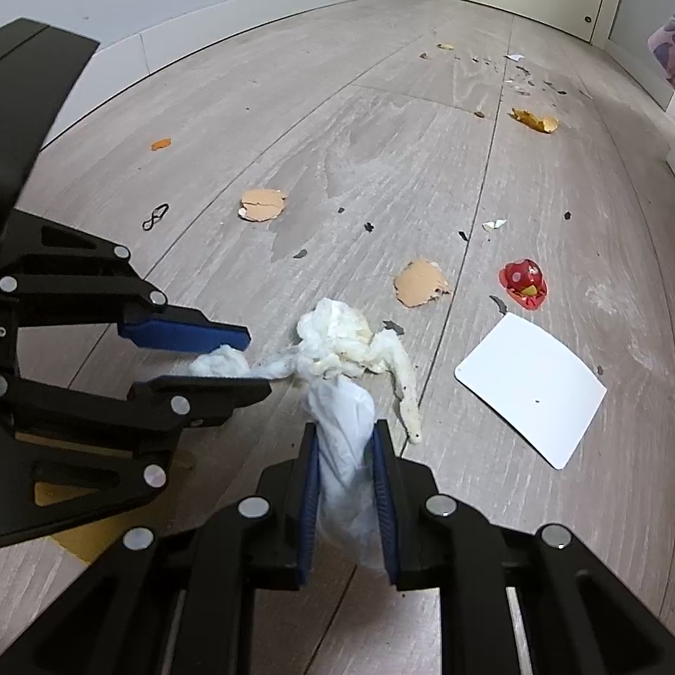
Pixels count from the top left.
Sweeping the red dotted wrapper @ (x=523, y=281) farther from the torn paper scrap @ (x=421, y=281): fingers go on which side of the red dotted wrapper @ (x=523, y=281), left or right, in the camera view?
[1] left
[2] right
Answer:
1
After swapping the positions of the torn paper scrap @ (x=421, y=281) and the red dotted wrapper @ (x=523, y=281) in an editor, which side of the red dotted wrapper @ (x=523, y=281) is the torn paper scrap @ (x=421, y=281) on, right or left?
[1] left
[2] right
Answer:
2
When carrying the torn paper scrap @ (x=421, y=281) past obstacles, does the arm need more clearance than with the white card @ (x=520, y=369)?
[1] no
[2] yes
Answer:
1
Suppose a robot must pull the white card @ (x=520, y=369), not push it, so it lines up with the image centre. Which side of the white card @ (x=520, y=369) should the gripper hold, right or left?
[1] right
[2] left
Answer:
2
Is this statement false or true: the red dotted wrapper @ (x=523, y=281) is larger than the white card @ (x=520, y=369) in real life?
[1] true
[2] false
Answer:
2
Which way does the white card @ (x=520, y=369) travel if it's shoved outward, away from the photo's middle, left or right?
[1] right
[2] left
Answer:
1
